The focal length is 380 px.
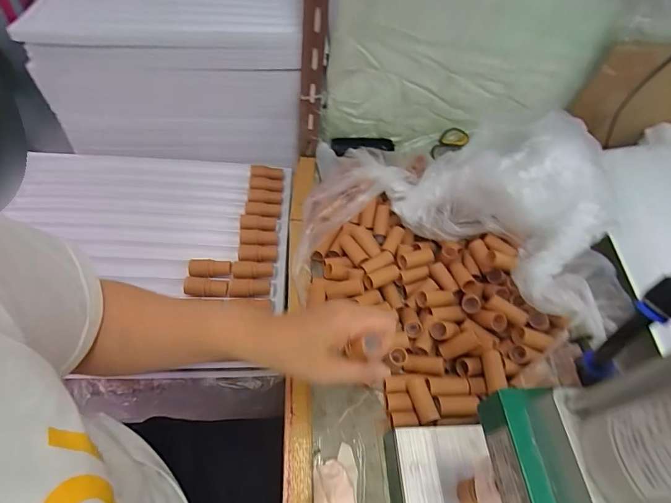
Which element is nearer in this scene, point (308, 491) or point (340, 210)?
point (308, 491)

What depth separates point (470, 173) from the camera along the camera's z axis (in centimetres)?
48.9

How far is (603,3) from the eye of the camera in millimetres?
514

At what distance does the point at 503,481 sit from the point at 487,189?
1.129ft

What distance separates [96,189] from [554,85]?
0.763 meters

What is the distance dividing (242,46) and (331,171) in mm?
237

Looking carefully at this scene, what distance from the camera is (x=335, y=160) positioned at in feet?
1.937

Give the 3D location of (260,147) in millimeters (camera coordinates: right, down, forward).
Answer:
(-145, -201, 731)

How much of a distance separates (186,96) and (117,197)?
20.2 cm

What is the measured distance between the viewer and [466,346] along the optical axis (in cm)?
43.7

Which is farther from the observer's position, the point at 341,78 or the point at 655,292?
the point at 341,78

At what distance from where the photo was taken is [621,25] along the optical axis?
1.745ft

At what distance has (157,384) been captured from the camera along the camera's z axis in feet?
2.050

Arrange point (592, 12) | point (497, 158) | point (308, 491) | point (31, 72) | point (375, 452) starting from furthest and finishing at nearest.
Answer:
point (31, 72), point (592, 12), point (497, 158), point (375, 452), point (308, 491)

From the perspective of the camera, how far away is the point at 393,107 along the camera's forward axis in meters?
0.644

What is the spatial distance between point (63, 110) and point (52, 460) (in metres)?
0.644

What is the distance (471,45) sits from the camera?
1.862 feet

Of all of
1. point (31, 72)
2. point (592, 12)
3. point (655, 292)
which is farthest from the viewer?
point (31, 72)

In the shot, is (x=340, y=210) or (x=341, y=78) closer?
(x=340, y=210)

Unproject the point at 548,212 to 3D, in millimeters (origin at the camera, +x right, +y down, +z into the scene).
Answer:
(257, -48, 455)

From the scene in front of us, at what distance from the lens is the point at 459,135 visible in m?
0.678

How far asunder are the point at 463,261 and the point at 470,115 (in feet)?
0.946

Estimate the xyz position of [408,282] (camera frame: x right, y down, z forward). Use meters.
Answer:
(0.098, 0.041, 0.501)
